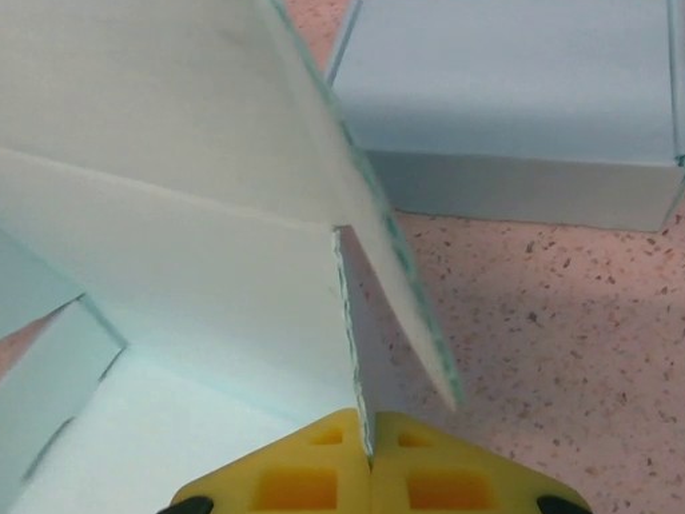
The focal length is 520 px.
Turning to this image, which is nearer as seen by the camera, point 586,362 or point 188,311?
point 188,311

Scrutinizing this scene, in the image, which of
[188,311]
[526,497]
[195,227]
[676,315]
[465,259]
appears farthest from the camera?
[465,259]

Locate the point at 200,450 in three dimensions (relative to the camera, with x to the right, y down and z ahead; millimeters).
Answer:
(-54, 74, 203)

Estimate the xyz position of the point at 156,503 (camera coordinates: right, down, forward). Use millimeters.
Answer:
(-69, 92, 197)

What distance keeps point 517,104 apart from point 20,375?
21.7 centimetres

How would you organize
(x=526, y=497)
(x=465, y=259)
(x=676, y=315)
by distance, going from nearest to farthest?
(x=526, y=497) → (x=676, y=315) → (x=465, y=259)

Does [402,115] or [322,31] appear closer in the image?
[402,115]

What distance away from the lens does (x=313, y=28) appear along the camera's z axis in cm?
32.8

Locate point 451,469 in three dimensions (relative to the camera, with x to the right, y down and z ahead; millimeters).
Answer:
(15, 29, 70)

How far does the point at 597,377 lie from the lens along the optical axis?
18.7 cm

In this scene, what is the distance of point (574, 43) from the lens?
0.699 feet

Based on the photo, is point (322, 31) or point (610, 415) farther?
point (322, 31)

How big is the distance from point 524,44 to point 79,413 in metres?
0.245

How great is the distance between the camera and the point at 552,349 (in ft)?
0.641

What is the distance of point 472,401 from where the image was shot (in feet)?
0.635

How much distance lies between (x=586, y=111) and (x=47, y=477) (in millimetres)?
255

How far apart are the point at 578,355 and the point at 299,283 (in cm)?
12.8

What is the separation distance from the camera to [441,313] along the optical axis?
0.701 ft

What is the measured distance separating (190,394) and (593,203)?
0.588ft

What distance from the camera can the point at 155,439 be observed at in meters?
0.210

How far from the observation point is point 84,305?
0.682 feet

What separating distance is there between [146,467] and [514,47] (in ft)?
0.750

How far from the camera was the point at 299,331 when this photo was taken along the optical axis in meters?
0.138
